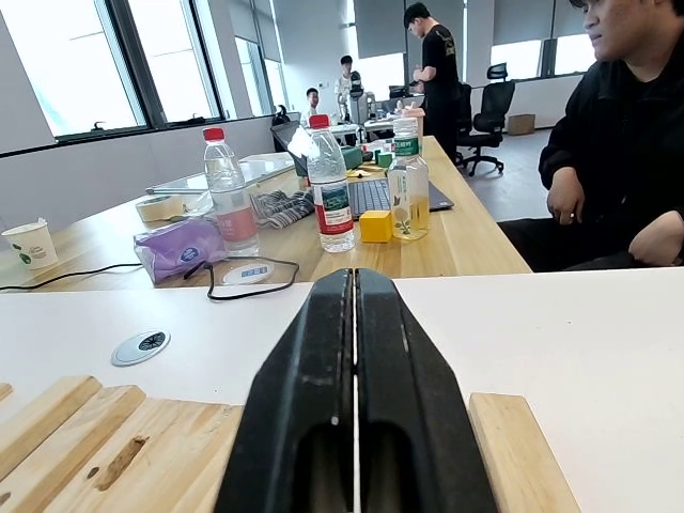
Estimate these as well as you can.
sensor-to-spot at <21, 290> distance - 0.60 m
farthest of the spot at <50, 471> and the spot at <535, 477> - the spot at <50, 471>
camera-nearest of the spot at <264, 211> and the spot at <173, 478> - the spot at <173, 478>
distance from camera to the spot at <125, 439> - 0.23 m
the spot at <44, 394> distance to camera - 0.29 m
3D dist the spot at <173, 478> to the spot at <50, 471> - 0.10 m
